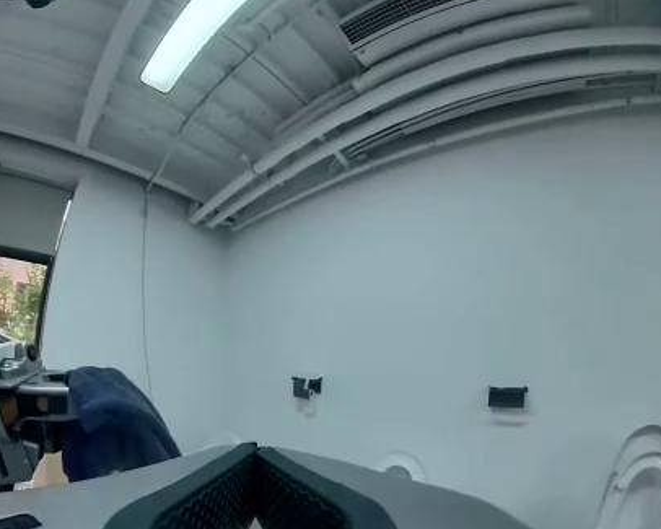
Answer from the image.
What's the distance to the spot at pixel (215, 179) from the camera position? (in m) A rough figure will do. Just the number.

2.2

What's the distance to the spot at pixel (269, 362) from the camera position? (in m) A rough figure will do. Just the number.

1.7

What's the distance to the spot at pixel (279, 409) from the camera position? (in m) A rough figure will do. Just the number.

1.5

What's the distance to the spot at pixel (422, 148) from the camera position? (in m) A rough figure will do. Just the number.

1.6

